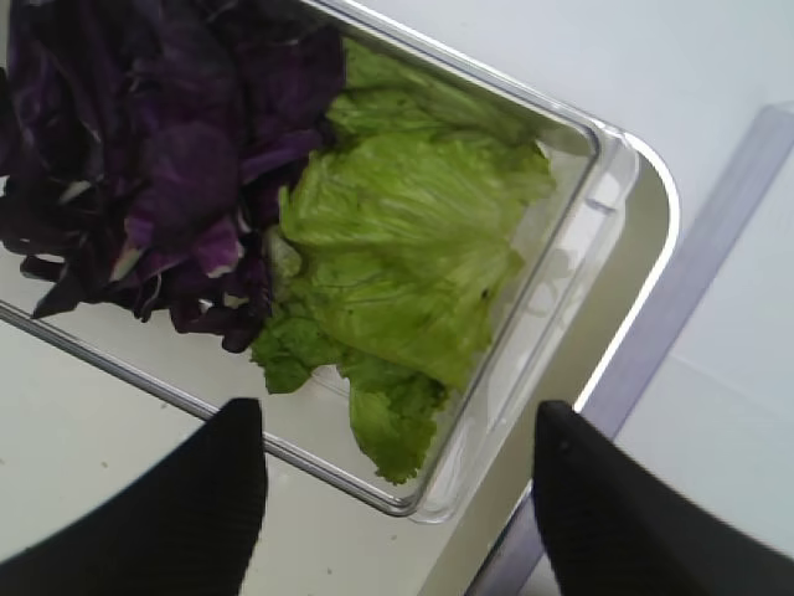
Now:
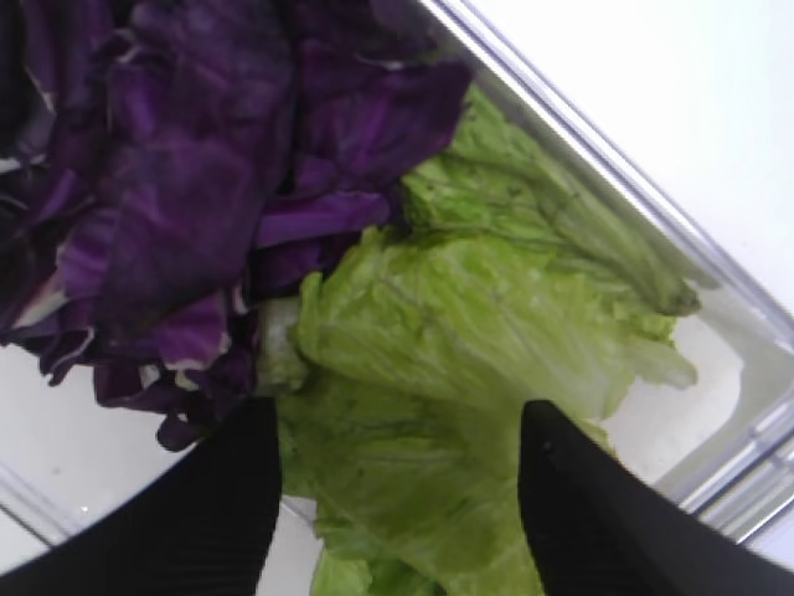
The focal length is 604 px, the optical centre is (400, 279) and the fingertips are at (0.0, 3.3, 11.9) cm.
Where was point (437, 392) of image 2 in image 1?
[380, 239]
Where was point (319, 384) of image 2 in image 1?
[311, 265]
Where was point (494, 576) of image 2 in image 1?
[461, 355]
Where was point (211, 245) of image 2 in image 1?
[212, 186]
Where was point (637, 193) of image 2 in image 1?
[470, 74]
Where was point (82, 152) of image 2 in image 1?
[124, 159]
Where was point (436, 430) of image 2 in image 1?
[395, 274]
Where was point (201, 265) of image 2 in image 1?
[209, 200]
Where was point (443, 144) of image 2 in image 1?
[341, 83]
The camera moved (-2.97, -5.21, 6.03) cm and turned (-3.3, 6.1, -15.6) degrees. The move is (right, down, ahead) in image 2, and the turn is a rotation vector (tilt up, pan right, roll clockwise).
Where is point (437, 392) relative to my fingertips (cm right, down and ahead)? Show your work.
In image 1: (380, 239)
Lens distortion: small
With the camera's turn undone = (380, 239) rotated by (3.3, -6.1, 15.6) degrees = (332, 191)
Shift in y = 191 − 392 = -201 px
Pixels from centre = 191 − 279 = -88 px
Depth = (focal length × move down − pixels from centre × move ahead) / shift = (604 × (-5.21) − (-88) × 6.03) / (-201) = (-3146.84 − (-530.64)) / (-201) = -2616.2 / (-201) = 13.0 cm
Right of the camera = (x − centre x) × depth / focal length = (437 − 400) × 13.0 / 604 = 0.8 cm
Down from the camera = (y − centre y) × depth / focal length = (392 − 279) × 13.0 / 604 = 2.4 cm
Offset = (right, down, depth) − fingertips = (0.8, 2.4, 13.0) − (0.0, 3.3, 11.9) = (0.8, -0.9, 1.1) cm
Would the fingertips close on that exact spot? maybe
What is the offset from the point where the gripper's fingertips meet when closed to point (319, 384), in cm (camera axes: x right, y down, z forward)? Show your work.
In image 1: (311, 265)
Lens distortion: small
With the camera's turn undone = (311, 265) rotated by (3.3, -6.1, 15.6) degrees = (256, 197)
Shift in y = 197 − 384 = -187 px
Pixels from centre = 197 − 279 = -82 px
Depth = (focal length × move down − pixels from centre × move ahead) / shift = (604 × (-5.21) − (-82) × 6.03) / (-187) = (-3146.84 − (-494.46)) / (-187) = -2652.38 / (-187) = 14.2 cm
Right of the camera = (x − centre x) × depth / focal length = (319 − 400) × 14.2 / 604 = -1.9 cm
Down from the camera = (y − centre y) × depth / focal length = (384 − 279) × 14.2 / 604 = 2.5 cm
Offset = (right, down, depth) − fingertips = (-1.9, 2.5, 14.2) − (0.0, 3.3, 11.9) = (-1.9, -0.8, 2.3) cm
Would the fingertips close on that exact spot? no
